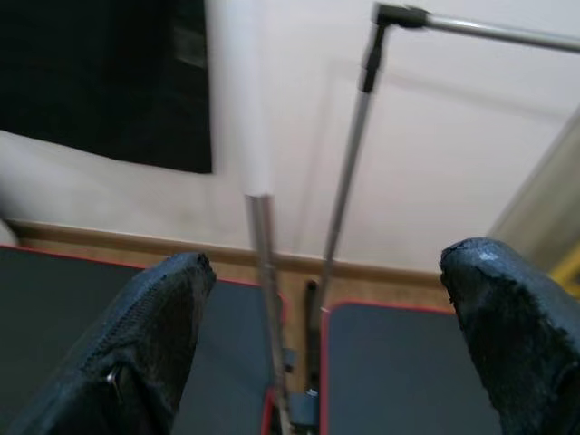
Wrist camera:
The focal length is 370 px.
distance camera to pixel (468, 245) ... 9.1 centimeters
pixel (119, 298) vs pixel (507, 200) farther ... pixel (507, 200)
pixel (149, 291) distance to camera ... 7.5 centimeters
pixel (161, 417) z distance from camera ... 7.3 centimeters
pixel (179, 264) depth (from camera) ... 8.9 centimeters
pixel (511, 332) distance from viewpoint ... 7.4 centimeters
